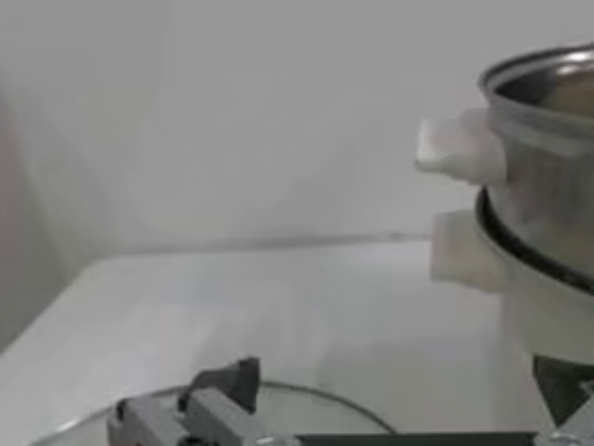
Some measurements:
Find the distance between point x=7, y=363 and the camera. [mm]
The camera is 580 mm from point x=7, y=363.

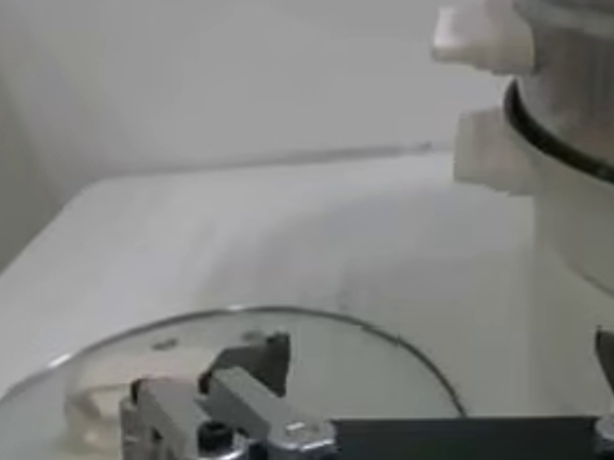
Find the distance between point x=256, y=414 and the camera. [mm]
The camera is 171 mm from point x=256, y=414.

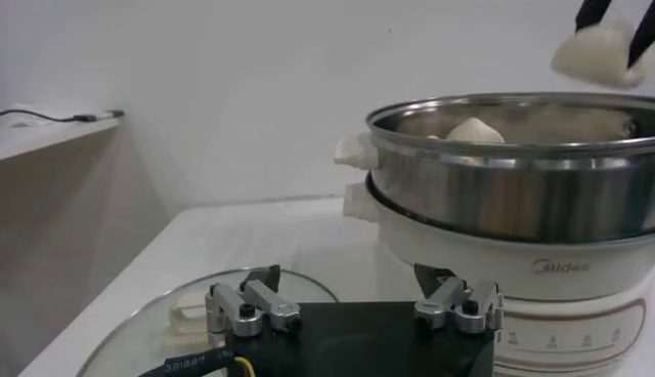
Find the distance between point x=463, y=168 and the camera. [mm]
The camera is 244 mm from point x=463, y=168.

